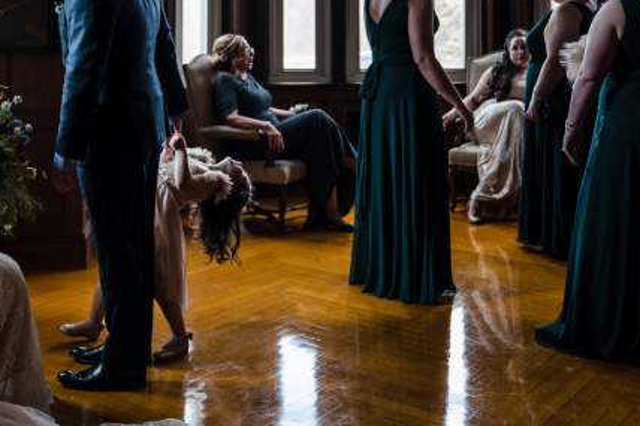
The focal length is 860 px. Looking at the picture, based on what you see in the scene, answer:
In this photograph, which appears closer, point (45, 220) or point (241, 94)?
point (45, 220)

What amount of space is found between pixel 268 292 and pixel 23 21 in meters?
2.02

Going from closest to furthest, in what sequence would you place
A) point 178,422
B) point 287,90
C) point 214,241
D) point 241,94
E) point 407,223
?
1. point 178,422
2. point 214,241
3. point 407,223
4. point 241,94
5. point 287,90

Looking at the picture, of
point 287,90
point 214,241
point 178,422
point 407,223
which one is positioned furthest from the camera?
point 287,90

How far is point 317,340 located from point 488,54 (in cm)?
454

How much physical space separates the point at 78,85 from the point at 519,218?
140 inches

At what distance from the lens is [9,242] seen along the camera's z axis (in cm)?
474

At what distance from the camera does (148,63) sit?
2.82 metres

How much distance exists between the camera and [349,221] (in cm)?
652

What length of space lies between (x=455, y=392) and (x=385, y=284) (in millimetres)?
1360

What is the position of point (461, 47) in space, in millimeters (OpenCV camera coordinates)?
(1305, -1539, 8023)

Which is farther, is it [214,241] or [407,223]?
[407,223]

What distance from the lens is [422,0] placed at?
4026 mm

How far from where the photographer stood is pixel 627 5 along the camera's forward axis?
3.20 meters

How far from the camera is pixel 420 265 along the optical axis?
4.21 meters

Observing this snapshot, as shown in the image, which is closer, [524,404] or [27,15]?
[524,404]

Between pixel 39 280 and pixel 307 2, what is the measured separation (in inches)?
165

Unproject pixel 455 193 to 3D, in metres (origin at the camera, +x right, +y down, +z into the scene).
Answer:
(1.12, -0.16, 7.21)

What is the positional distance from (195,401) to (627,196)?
1752 mm

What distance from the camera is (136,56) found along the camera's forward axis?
2783 millimetres

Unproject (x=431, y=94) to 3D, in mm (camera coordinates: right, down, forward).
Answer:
(531, -565, 4133)

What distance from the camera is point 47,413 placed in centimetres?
262

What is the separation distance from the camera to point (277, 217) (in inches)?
271
